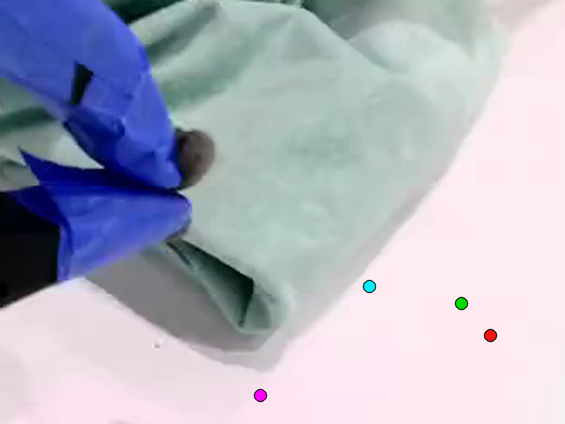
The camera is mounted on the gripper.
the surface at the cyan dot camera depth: 13.5 centimeters
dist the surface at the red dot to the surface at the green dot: 0.9 centimeters
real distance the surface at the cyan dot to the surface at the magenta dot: 3.3 centimeters
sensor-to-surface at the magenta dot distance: 11.7 centimeters
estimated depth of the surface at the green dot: 13.2 centimeters
